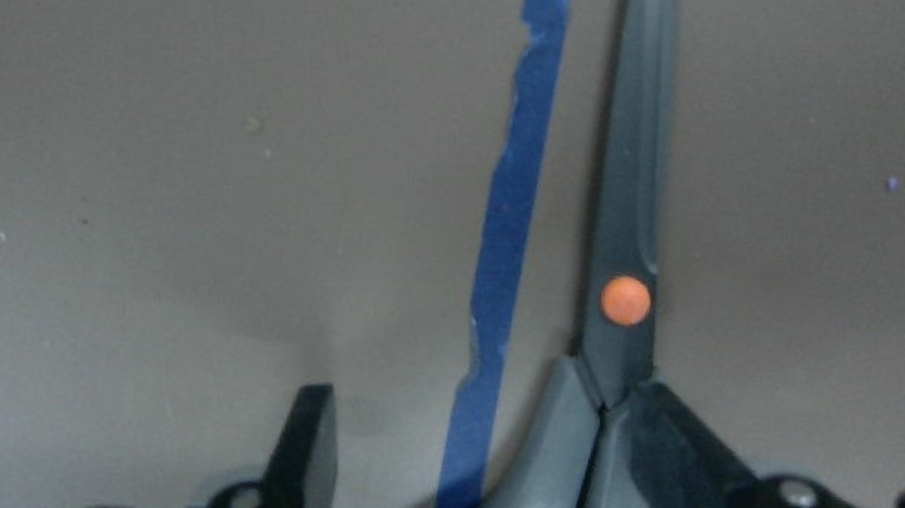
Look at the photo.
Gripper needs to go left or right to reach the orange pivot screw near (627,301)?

Aligning the TCP with the orange pivot screw near (627,301) requires a shift to the right.

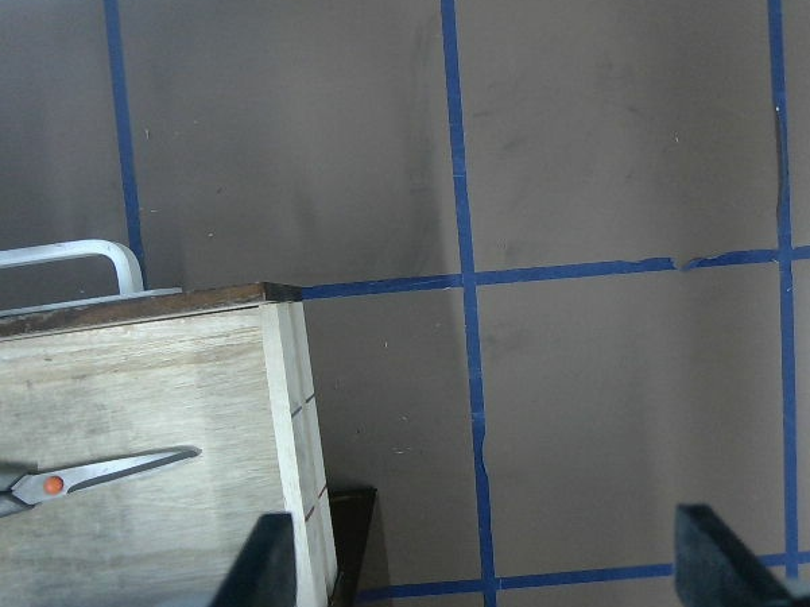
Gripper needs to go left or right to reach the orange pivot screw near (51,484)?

Aligning the TCP with the orange pivot screw near (51,484) requires a shift to the left.

